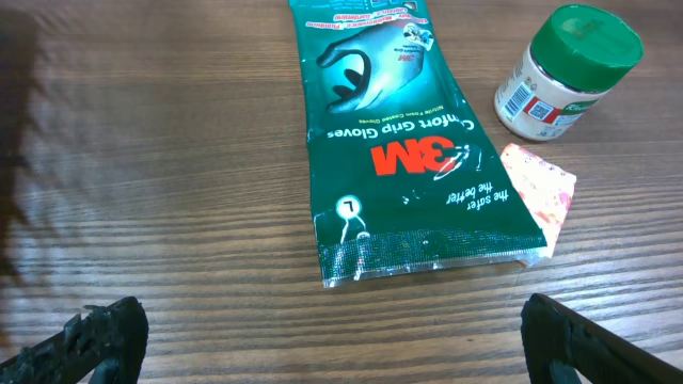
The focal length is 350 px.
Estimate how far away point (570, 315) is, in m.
0.079
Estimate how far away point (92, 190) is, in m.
0.233
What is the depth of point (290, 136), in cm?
27.2
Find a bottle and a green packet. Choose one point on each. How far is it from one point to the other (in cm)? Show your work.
Bottle: pixel (584, 49), depth ≈ 23.1 cm
Green packet: pixel (418, 209), depth ≈ 22.0 cm
Difference in the image plane ≈ 15.7 cm
Depth difference = 23.1 − 22.0 = 1.1 cm
Straight-line distance = √(difference in the image plane² + depth difference²) = √(15.7² + 1.1²) = 15.7 cm
